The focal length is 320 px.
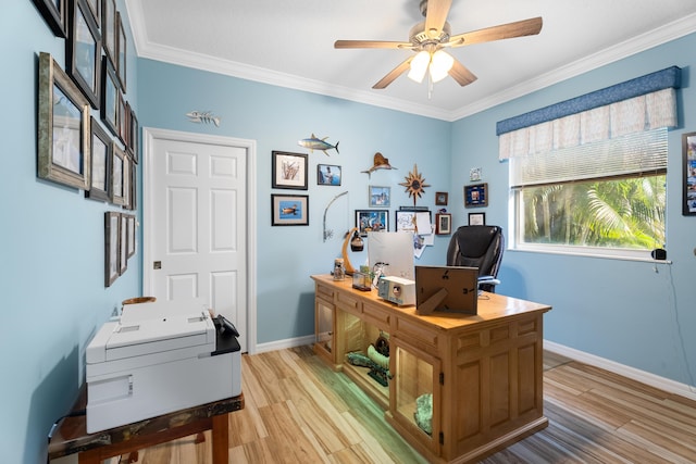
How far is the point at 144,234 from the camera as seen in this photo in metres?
2.69

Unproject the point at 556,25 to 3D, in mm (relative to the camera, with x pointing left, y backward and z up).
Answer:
(-1571, -2424, 1558)

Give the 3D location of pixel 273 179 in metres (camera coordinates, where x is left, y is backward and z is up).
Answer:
(0.75, -3.22, 0.52)

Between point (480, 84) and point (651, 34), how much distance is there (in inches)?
52.7

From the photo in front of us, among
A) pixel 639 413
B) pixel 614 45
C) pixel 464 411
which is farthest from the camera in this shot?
pixel 614 45

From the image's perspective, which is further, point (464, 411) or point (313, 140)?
point (313, 140)

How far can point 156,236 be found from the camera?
2.80 meters

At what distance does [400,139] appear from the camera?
4000 millimetres

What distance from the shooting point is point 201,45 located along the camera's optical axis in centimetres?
272

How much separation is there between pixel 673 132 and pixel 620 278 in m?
1.20

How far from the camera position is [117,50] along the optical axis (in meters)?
1.73

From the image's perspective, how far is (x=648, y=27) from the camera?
2.45m

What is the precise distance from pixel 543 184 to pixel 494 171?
22.6 inches

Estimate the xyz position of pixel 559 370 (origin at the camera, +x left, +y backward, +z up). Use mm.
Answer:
(-1861, -2828, -1215)

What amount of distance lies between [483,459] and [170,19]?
3529 mm

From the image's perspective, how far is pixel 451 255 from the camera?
10.8ft

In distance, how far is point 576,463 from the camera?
5.68 feet

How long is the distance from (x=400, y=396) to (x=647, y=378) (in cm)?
214

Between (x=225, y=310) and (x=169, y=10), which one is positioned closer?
(x=169, y=10)

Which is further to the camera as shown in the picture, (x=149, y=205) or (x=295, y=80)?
(x=295, y=80)

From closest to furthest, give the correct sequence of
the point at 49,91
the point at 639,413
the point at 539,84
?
the point at 49,91
the point at 639,413
the point at 539,84

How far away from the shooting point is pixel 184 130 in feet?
9.35

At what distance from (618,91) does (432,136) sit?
1.93 metres
